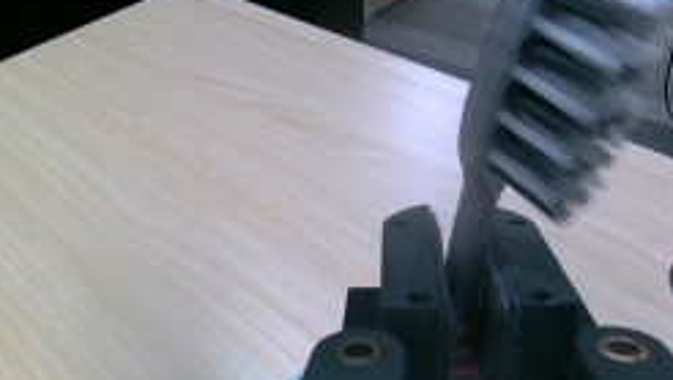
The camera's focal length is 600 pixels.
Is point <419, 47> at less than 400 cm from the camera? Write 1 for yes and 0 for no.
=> 1
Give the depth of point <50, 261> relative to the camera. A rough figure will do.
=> Around 34 cm.
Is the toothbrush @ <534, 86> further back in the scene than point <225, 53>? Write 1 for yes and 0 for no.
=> 0
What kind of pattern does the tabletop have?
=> The tabletop has a pale wood-grain pattern of fine streaks.
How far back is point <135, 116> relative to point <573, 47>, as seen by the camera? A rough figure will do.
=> Around 38 cm.
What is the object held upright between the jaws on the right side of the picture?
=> A grey brush
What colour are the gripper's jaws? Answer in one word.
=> Black
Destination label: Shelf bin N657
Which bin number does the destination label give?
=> The destination label gives bin number N657.
